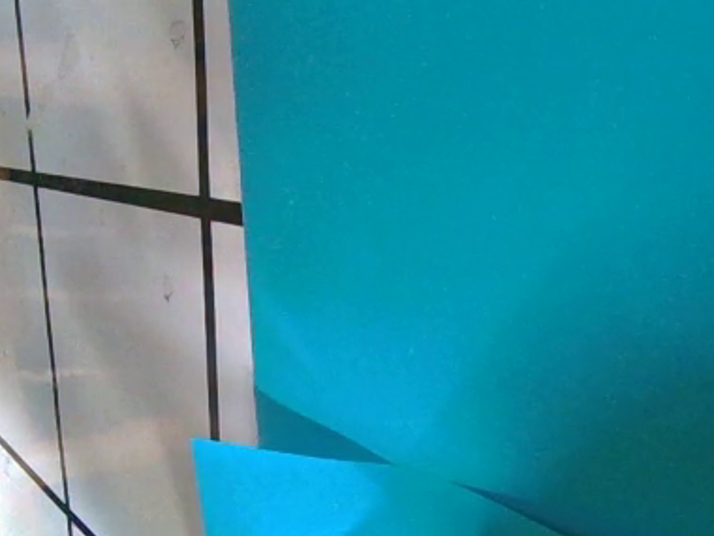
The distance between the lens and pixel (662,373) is 68 mm.
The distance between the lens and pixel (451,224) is 90 mm.
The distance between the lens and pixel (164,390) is 165 mm.
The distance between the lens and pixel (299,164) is 114 mm.
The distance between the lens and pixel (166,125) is 149 mm.
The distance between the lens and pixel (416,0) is 91 mm.
